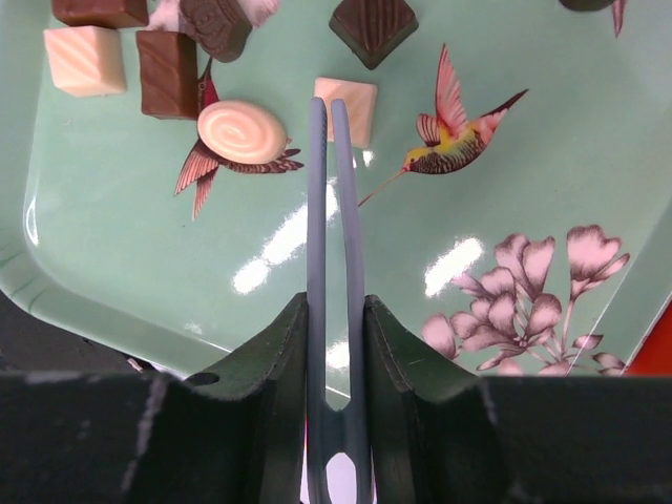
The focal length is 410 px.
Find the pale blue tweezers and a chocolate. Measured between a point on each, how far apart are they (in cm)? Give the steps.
Pale blue tweezers: at (334, 431), depth ≈ 12.0 cm
Chocolate: at (169, 67), depth ≈ 16.7 cm
Offset across the image ≈ 14.5 cm
Depth offset = 16.7 − 12.0 = 4.7 cm
Total distance = √(offset across the image² + depth offset²) = √(14.5² + 4.7²) = 15.2 cm
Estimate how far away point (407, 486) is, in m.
0.063
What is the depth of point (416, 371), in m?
0.078
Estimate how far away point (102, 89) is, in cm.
18.0
